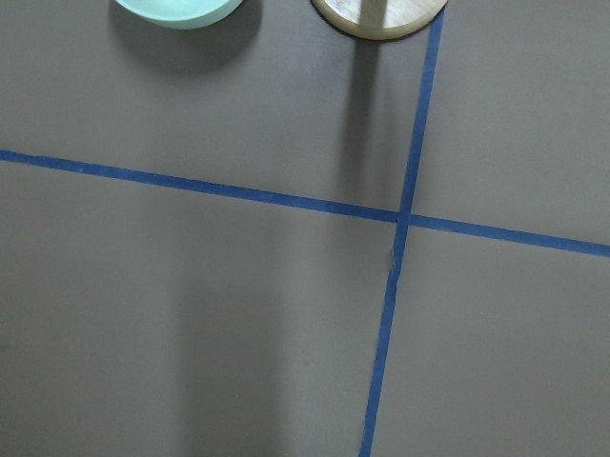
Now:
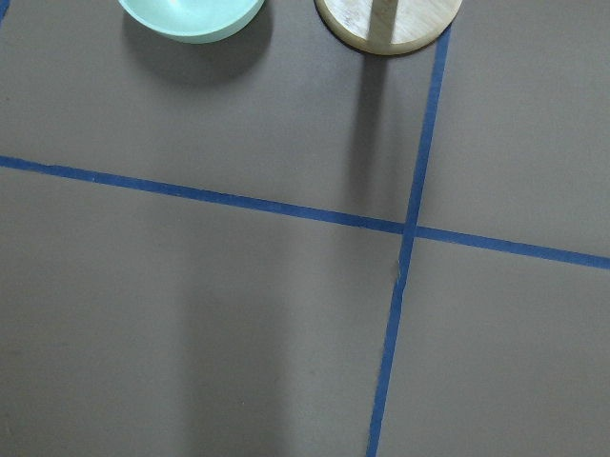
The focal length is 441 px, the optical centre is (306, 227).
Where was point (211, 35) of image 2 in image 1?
[198, 20]
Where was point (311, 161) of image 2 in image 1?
[303, 149]
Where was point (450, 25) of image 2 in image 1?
[443, 8]
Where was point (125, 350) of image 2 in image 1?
[116, 344]
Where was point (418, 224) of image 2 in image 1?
[413, 212]
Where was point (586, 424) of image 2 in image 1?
[584, 412]
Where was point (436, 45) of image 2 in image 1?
[429, 29]
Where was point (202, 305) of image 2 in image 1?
[194, 297]
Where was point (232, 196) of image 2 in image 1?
[222, 186]
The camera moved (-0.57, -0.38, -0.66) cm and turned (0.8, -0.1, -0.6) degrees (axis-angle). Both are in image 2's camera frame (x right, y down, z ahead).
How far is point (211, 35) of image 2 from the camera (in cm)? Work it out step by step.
In image 1: (198, 20)
Lens distortion: small
With the camera's turn undone = (198, 20) rotated by (-0.8, 0.1, 0.6) degrees = (202, 26)
Parallax in x = 202 - 211 = -9 px, too small to triangulate
Depth ≈ 34.6 cm
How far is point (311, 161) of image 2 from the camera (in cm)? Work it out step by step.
In image 1: (303, 149)
Lens distortion: small
With the camera's turn undone = (303, 149) rotated by (-0.8, 0.1, 0.6) degrees = (305, 155)
Parallax in x = 305 - 311 = -6 px, too small to triangulate
Depth ≈ 39.2 cm
